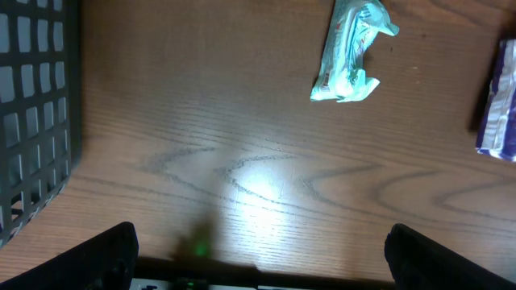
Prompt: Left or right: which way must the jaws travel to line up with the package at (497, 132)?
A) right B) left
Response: A

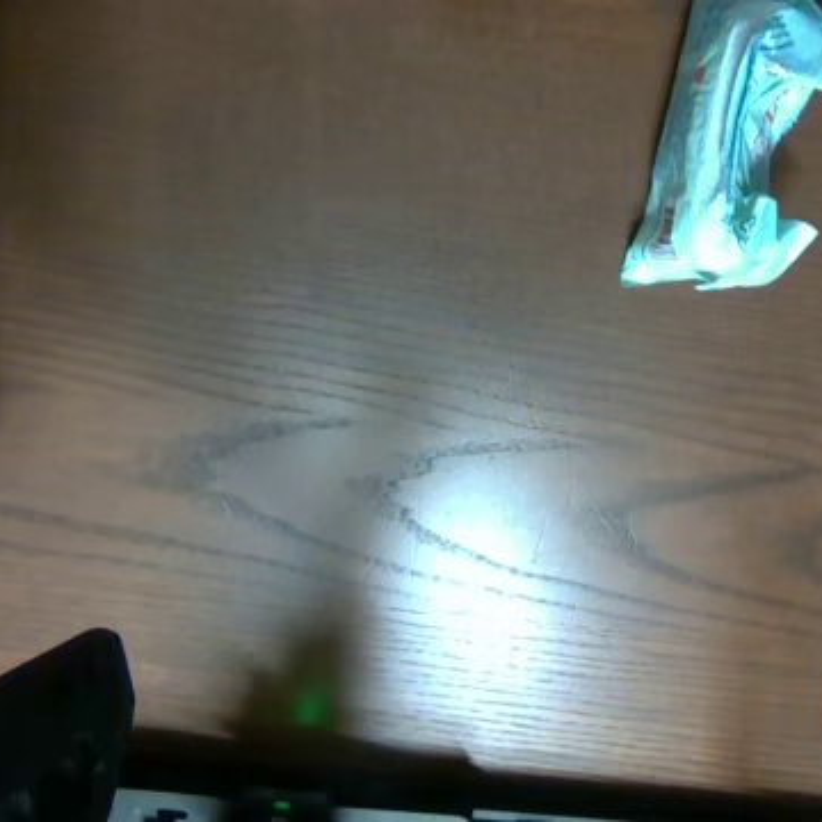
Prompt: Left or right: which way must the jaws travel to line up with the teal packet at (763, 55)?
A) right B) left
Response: A

